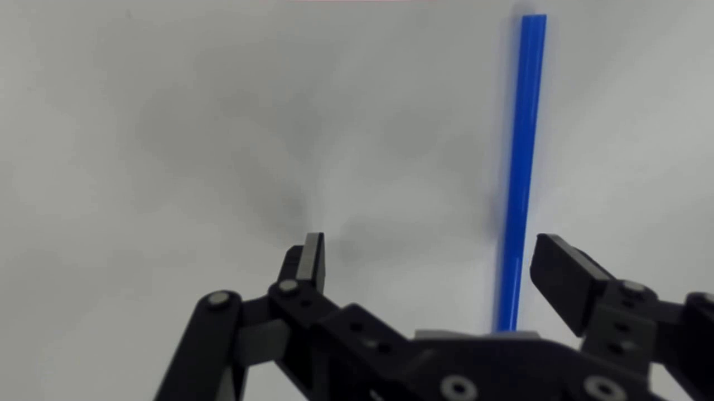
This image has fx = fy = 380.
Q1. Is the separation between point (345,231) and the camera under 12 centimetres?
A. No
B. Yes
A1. A

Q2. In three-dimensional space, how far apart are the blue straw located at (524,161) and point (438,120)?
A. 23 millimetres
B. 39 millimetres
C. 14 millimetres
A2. B

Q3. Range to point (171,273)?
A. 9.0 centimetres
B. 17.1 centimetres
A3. B

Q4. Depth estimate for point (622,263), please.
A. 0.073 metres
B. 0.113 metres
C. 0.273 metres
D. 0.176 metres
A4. D

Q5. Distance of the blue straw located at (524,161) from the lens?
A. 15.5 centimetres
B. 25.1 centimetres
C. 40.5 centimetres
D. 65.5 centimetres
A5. A

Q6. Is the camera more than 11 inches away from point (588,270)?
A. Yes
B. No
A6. B

